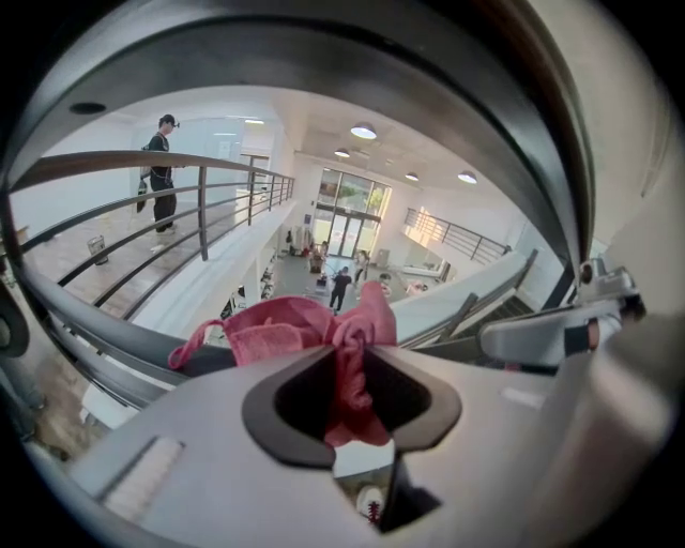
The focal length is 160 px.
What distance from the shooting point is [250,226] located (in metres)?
2.167

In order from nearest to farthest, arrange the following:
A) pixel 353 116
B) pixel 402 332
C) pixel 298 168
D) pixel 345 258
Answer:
1. pixel 402 332
2. pixel 353 116
3. pixel 298 168
4. pixel 345 258

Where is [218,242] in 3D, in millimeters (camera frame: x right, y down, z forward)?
(-1326, -230, 1452)

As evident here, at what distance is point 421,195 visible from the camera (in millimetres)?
6798

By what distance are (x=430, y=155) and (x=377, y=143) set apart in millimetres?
2036

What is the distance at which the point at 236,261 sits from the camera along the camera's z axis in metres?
1.315

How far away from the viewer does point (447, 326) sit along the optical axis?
268.3 centimetres

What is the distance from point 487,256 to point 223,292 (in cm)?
574.0

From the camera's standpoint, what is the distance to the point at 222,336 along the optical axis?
3.094 m

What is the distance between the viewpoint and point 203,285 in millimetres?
911

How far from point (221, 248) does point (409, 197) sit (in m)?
8.066

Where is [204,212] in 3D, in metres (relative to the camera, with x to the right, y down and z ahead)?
(-1.084, -0.405, 0.994)

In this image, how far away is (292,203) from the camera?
17.701 ft

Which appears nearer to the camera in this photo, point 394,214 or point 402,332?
point 402,332

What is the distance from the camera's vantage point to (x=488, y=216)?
3.754 meters

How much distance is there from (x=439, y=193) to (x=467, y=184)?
1.416 metres

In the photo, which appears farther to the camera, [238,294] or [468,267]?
[468,267]

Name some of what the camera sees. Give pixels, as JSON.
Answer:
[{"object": "cloth", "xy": [280, 331]}]
